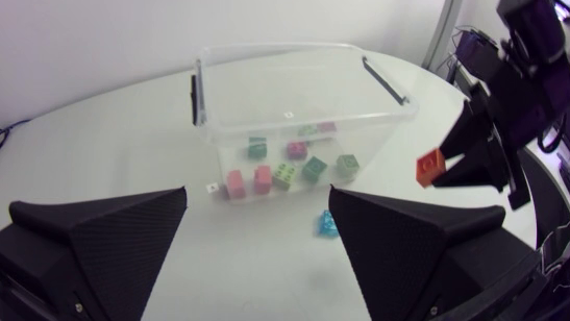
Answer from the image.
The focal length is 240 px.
So how far away from us is the container located at column 288, row 94 in this picture? 15.8 in.
Need to know if pixel column 157, row 70 is further from the camera than the sticker located at column 212, row 188. Yep.
Find the real distance, not the image one, between the sticker located at column 212, row 188 and the container located at column 288, row 94. 8.1 in.
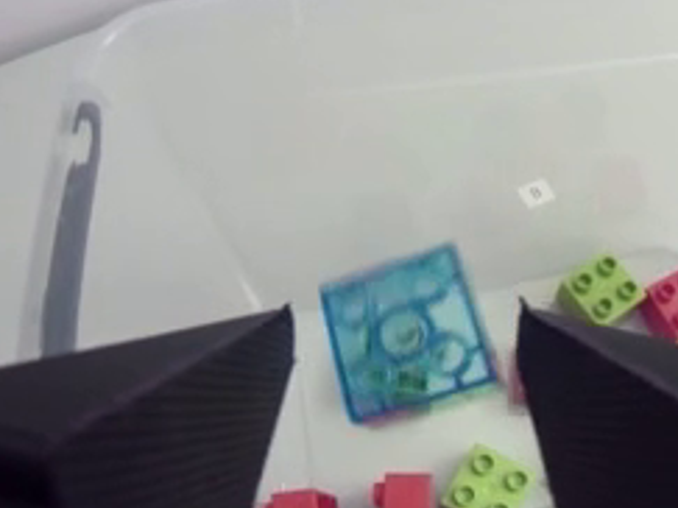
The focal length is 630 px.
So how far away from us is pixel column 266, row 369 in this picture? 3.8 in.
Need to know if pixel column 79, row 291 is further from the camera than pixel column 389, row 210. Nope.
Find the real distance, not the image one, between pixel column 389, row 210 and pixel column 110, row 174. 4.7 in.
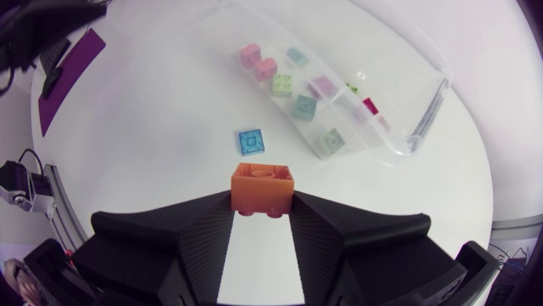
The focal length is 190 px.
So how far away from us is the orange brick located at column 262, row 184 in this picture? 3.5 in.
Need to know if pixel column 309, row 257 is further from the camera than pixel column 240, row 131. Nope.
Find the real distance, not the image one, between the orange brick located at column 262, row 184 and pixel column 162, row 76. 13.2 in.
